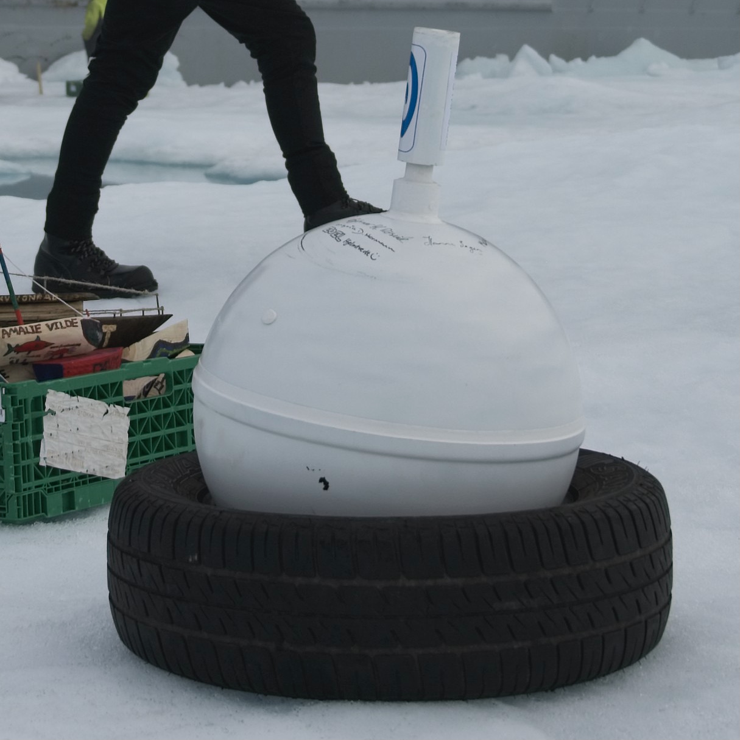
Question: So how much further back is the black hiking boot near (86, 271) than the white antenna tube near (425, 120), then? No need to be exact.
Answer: 1.4 m.

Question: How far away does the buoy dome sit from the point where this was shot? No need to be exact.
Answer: 1.6 m.

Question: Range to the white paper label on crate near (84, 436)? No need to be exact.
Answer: 2.1 m.

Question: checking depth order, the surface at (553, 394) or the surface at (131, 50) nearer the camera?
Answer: The surface at (553, 394).

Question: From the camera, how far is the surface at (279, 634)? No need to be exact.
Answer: 1.6 m.

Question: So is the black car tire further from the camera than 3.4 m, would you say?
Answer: No.

